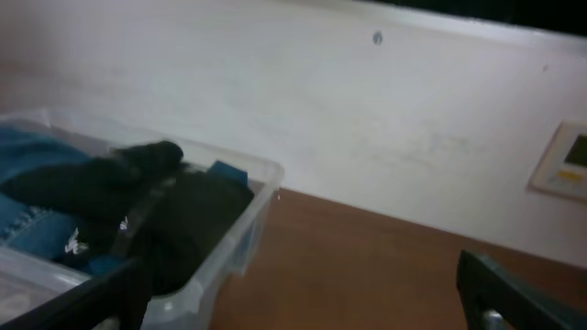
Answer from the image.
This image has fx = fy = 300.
For the blue garment seen at (38, 228), what's the left/right correction for the gripper? Reply in plain English.

Relative to the jaws, the side-to-side position of the blue garment seen at (38, 228) is 8.7 inches to the left.

How far away does the blue garment seen at (38, 228) sit from the point where this was shot? Reply in plain English.

The camera is separated from the blue garment seen at (38, 228) by 10.1 inches.

